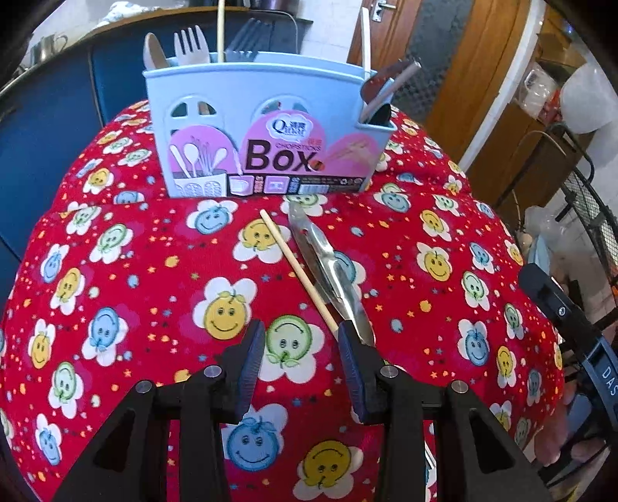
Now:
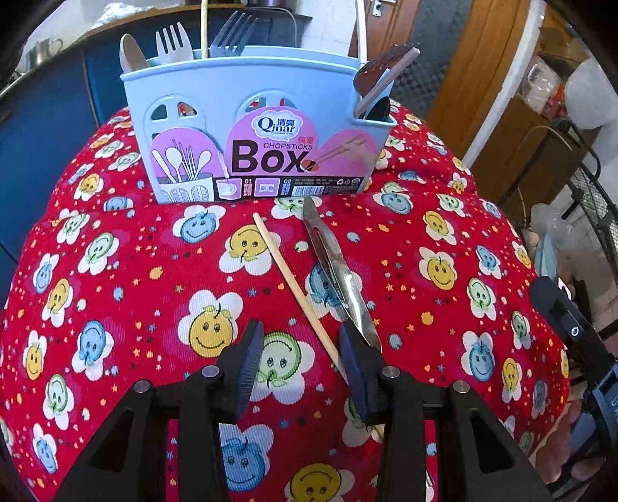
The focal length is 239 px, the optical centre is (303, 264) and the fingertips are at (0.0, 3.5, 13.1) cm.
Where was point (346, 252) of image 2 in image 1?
[350, 245]
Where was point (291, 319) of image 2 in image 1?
[302, 303]
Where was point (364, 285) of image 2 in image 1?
[367, 275]
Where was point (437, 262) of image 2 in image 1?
[433, 255]
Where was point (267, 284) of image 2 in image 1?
[279, 272]
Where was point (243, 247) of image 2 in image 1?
[256, 238]
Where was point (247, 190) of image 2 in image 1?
[258, 187]
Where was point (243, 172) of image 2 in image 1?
[256, 170]
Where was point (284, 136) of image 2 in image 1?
[295, 138]
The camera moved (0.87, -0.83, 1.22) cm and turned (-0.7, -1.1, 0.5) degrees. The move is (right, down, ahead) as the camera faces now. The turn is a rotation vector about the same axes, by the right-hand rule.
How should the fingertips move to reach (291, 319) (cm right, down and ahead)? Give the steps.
In image 1: (302, 303)
Lens distortion: small
Without the rotation = (302, 303) rotated by (0.7, 1.1, -0.5) degrees = (307, 300)
Parallax in y = 300 - 319 = -19 px
Pixels from centre = 300 - 264 = 36 px
Depth = (focal length * move down - pixels from centre * move ahead) / parallax = (239 * (-0.83) - 36 * 1.22) / (-19) = (-198.37 - 43.92) / (-19) = -242.29 / (-19) = 12.8 cm
Right of the camera = (x - centre x) * depth / focal length = (291 - 303) * 12.8 / 239 = -0.6 cm
Down from the camera = (y - centre y) * depth / focal length = (319 - 264) * 12.8 / 239 = 2.9 cm
From the fingertips = (right, down, depth) - fingertips = (-0.6, 2.9, 12.8) - (0.0, 3.5, 13.1) = (-0.6, -0.6, -0.3) cm
Between the fingers? yes
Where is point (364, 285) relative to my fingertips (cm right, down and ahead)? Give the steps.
In image 1: (367, 275)
Lens distortion: too large to triangulate
Depth: about 14.5 cm
Right of the camera = (x - centre x) * depth / focal length = (364 - 303) * 14.5 / 239 = 3.7 cm
Down from the camera = (y - centre y) * depth / focal length = (285 - 264) * 14.5 / 239 = 1.3 cm
From the fingertips = (right, down, depth) - fingertips = (3.7, 1.3, 14.5) - (0.0, 3.5, 13.1) = (3.7, -2.2, 1.4) cm
Between the fingers? no
